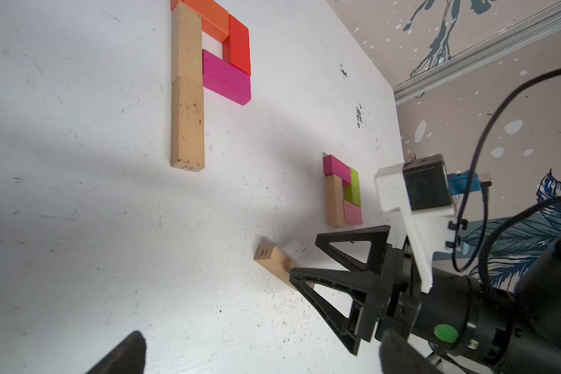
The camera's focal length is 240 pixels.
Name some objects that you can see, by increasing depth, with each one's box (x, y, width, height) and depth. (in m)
1. magenta wooden block: [203, 50, 48, 55], 0.245 m
2. orange wooden block: [223, 15, 28, 61], 0.267 m
3. magenta wooden block: [324, 155, 28, 31], 0.374 m
4. lime green wooden block: [343, 168, 18, 39], 0.404 m

